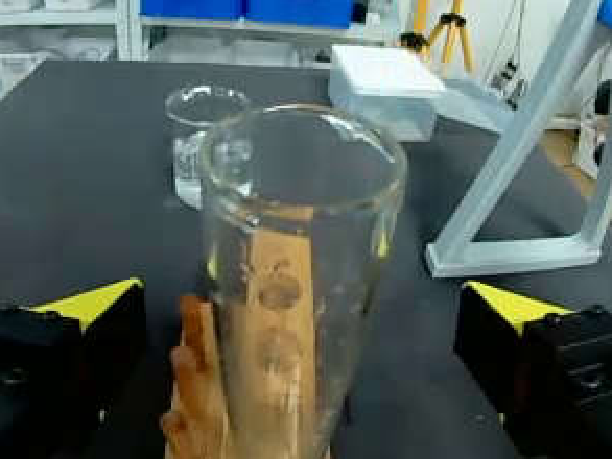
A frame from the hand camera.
Question: Is the tube located at 297,251 at less than 120 millimeters from the camera? Write 1 for yes and 0 for no.
Answer: 1

Question: Is point 399,309 at less than 120 millimeters from the camera? Write 1 for yes and 0 for no.
Answer: 0

Question: Is point 295,257 at less than 30 millimeters from the camera? Write 1 for yes and 0 for no.
Answer: 0

Question: Is point 214,455 at less than 80 millimeters from the camera? Write 1 for yes and 0 for no.
Answer: 0

